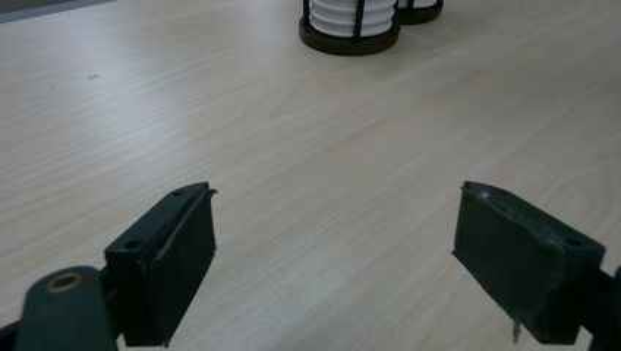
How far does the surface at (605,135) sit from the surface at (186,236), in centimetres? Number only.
28.1

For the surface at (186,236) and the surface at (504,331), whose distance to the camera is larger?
surface at (504,331)

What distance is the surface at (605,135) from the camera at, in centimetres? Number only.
22.0

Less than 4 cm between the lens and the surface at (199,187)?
no

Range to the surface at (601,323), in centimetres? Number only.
6.0

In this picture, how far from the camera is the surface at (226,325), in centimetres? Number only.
13.2

